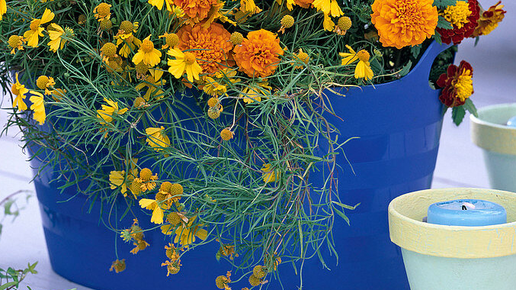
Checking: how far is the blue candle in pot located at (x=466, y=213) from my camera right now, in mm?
approx. 1046 mm
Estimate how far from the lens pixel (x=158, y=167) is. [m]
approx. 1.086 m
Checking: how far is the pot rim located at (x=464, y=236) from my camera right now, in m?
approx. 1.016 m
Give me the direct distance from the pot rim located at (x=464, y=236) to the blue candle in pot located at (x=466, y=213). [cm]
approx. 3.3 cm
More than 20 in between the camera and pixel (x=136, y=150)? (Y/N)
Y
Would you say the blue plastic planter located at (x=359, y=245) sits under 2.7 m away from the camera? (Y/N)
Y
